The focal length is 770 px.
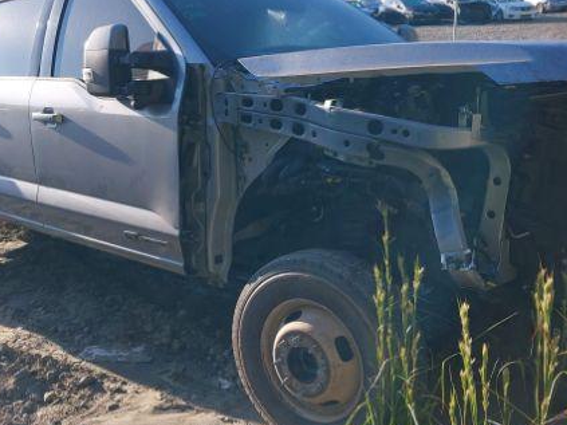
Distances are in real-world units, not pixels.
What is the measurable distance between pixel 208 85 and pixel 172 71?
0.21 m

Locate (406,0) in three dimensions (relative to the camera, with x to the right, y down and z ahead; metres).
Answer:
(6.17, -10.61, 38.69)

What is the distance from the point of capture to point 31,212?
4.60m

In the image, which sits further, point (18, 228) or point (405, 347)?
point (18, 228)

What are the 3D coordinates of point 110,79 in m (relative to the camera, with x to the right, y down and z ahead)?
(-0.79, -0.61, 3.51)

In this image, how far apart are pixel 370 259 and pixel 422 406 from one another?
2.33 ft

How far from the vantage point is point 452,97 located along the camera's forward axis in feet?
10.2

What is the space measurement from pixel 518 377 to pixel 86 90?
253 centimetres

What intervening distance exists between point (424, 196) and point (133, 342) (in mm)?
2171

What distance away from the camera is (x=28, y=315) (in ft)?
16.4

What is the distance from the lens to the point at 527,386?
357 centimetres

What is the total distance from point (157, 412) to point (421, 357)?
147 centimetres

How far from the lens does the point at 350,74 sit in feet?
10.0

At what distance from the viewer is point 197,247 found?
3.64 metres

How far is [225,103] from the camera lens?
133 inches

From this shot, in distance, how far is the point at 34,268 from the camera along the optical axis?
5916 mm

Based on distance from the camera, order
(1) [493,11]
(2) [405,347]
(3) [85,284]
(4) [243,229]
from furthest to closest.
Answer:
(1) [493,11], (3) [85,284], (4) [243,229], (2) [405,347]

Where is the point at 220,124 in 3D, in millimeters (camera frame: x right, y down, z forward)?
(-280, -393, 3417)

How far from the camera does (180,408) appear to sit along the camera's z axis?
12.3 ft

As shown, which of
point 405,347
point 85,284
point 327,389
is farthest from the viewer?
point 85,284

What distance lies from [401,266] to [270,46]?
1675mm

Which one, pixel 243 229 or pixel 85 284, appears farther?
pixel 85 284

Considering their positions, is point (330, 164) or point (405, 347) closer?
point (405, 347)
